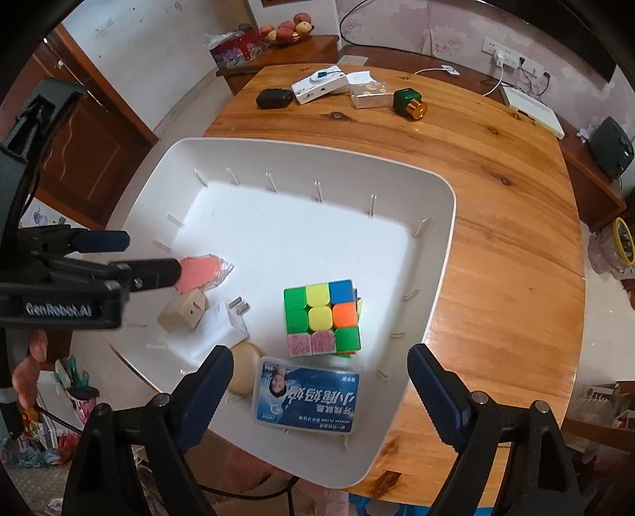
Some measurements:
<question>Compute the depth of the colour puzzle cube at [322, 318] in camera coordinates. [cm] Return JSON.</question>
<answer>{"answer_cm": 17.9}</answer>
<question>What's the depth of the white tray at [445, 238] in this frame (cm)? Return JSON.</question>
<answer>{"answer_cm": 15.6}</answer>
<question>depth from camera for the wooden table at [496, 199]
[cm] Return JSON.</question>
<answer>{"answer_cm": 23.7}</answer>
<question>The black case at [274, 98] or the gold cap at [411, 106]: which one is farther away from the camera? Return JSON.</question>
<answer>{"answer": "black case"}</answer>
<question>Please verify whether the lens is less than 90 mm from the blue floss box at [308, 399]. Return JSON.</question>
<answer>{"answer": false}</answer>
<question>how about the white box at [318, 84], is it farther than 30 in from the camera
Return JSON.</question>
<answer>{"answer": false}</answer>
